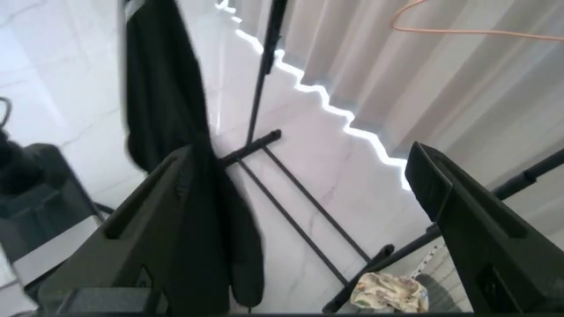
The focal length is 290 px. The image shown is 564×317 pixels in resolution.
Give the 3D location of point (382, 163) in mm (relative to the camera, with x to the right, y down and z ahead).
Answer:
(516, 22, 1449)

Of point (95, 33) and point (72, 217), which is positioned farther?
point (95, 33)

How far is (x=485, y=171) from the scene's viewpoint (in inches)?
43.57

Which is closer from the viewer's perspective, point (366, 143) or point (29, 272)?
point (29, 272)

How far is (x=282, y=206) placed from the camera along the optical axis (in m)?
1.201

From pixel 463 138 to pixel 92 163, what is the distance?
146.6 centimetres

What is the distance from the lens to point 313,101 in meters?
1.595

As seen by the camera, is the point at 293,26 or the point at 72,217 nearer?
the point at 72,217

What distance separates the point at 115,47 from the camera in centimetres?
146.1

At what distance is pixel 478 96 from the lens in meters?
1.020

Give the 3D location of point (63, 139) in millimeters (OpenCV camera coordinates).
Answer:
(-890, -79, 1133)

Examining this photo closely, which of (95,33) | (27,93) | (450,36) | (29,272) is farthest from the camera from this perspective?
(95,33)

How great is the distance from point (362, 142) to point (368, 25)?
0.564 metres

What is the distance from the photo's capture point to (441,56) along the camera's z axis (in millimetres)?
1058

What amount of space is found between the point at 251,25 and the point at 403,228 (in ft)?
4.804

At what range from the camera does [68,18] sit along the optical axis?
150.5 cm

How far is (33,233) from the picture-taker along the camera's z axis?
0.486 meters

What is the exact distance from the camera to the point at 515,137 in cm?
98.0

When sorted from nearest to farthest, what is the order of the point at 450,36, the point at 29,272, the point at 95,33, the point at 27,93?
the point at 29,272 < the point at 450,36 < the point at 27,93 < the point at 95,33

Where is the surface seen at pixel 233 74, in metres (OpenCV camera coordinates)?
(-0.268, -0.474, 1.587)

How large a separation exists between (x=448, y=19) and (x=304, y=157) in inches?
30.80

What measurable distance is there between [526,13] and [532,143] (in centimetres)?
41.4

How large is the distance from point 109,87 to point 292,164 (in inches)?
36.60
